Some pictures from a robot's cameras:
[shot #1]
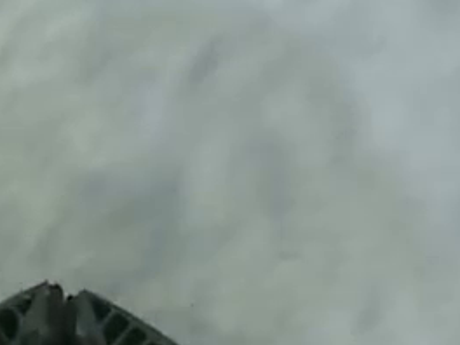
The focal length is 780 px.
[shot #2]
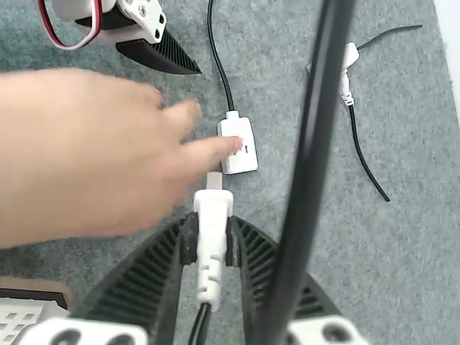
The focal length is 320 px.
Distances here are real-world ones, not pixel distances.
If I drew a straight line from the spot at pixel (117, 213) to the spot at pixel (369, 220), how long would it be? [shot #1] 69 millimeters
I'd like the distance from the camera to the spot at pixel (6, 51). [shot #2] 239 millimeters
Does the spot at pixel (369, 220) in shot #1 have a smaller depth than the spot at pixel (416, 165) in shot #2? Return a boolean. true
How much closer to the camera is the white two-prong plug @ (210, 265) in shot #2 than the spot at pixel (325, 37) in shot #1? 62 millimeters
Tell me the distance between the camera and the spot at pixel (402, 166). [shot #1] 201 millimeters
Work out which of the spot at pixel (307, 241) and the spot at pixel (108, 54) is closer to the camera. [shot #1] the spot at pixel (108, 54)
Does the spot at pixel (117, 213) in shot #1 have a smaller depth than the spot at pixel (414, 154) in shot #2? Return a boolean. true
